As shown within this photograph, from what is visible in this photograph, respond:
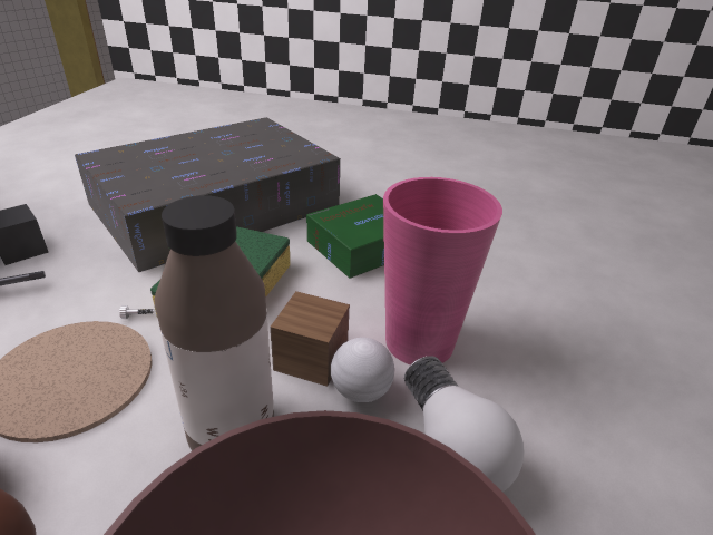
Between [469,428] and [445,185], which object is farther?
[445,185]

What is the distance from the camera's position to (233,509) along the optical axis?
0.746 ft

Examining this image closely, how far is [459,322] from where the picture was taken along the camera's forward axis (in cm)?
32.6

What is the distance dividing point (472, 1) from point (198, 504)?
71.0cm

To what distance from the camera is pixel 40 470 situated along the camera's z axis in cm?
26.8

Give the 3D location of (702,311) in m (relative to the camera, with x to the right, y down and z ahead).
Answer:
(0.283, 0.036, 0.409)

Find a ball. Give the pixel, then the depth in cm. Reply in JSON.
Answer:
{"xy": [362, 370], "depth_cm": 29.3}

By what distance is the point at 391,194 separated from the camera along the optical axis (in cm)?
30.9

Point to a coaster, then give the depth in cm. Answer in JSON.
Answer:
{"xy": [70, 380], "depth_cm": 31.5}

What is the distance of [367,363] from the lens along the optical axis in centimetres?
29.4

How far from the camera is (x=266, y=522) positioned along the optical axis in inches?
9.18

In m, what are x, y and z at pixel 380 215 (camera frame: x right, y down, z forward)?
(0.022, -0.047, 0.454)

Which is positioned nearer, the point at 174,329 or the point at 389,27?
the point at 174,329

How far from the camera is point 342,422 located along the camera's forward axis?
0.234 m

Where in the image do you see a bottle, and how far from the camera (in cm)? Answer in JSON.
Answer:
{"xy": [213, 321], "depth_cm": 21.9}

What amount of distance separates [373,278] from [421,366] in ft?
0.466

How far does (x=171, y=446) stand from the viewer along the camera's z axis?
284 mm

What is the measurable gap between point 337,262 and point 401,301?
0.129 m

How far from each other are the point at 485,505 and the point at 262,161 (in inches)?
14.46

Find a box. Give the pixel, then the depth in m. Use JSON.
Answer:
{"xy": [210, 164], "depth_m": 0.469}
